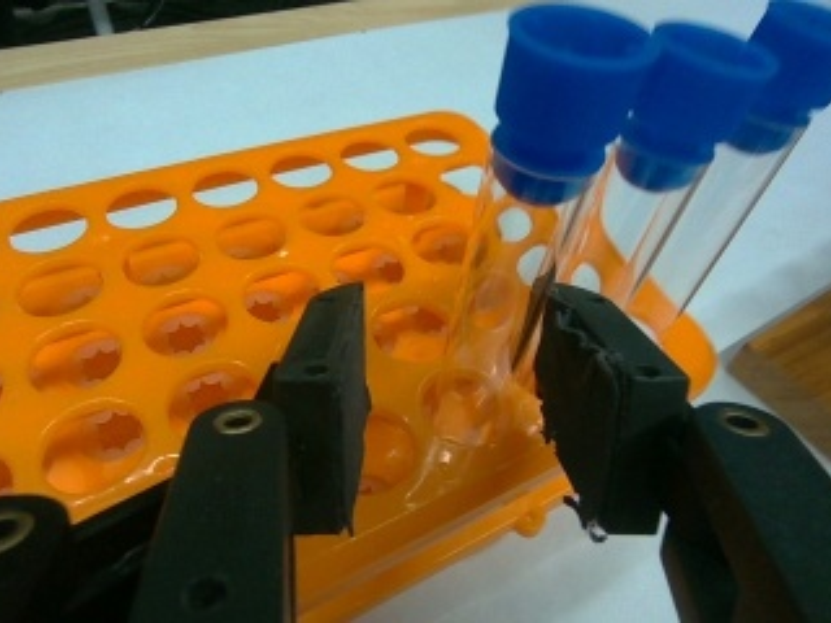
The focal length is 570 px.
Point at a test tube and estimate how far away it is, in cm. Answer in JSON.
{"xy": [710, 73], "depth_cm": 6.9}
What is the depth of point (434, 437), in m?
0.112
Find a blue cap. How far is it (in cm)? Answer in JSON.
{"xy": [588, 35], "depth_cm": 6.2}
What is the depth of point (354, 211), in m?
0.159
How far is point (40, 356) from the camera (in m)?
0.119
